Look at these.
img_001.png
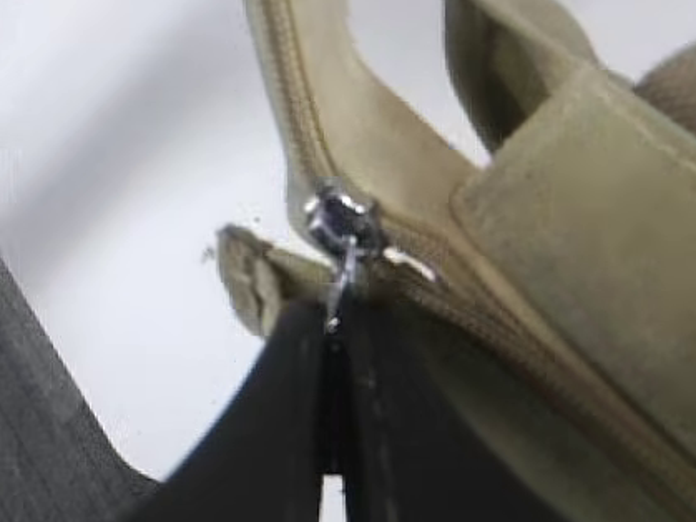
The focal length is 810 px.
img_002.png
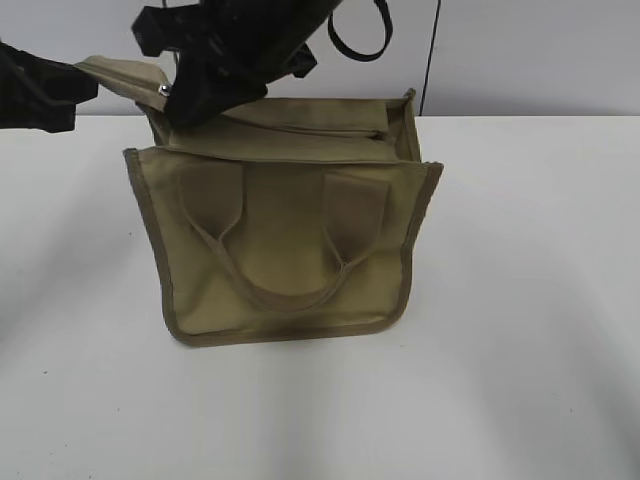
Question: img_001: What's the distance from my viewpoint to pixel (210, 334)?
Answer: 41.2 cm

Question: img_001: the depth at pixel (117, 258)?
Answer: 44.6 cm

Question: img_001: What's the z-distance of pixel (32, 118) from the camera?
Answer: 48.4 cm

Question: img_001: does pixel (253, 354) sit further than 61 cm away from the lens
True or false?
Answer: false

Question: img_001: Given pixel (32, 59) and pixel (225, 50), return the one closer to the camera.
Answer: pixel (225, 50)

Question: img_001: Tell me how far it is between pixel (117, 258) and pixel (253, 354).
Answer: 10.4 cm

